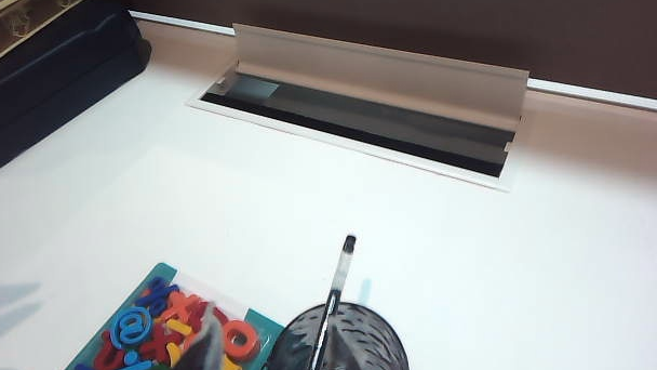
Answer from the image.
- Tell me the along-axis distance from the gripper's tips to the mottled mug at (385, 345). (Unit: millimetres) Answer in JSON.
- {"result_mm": 109}
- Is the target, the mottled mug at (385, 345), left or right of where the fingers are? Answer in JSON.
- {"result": "right"}
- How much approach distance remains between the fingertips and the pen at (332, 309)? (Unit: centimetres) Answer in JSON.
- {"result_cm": 12.6}
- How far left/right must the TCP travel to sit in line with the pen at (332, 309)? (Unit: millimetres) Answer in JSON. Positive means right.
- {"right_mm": 15}
